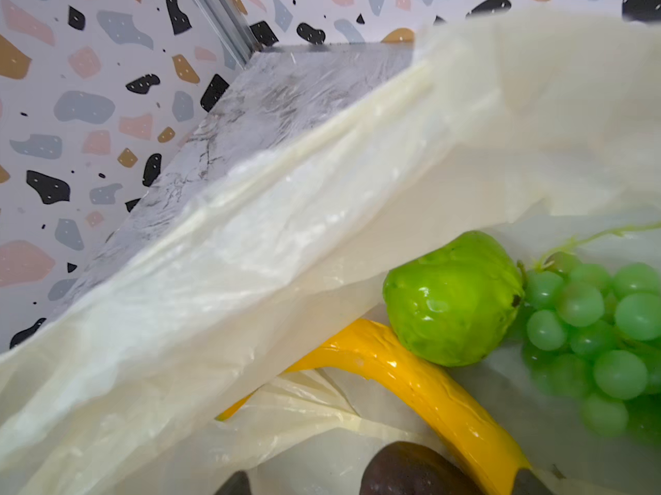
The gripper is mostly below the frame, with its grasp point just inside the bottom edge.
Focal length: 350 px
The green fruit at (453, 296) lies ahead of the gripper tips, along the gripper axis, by 8.1 centimeters.
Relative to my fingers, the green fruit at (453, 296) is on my right.
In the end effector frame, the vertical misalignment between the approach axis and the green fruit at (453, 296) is 1.4 centimeters up.
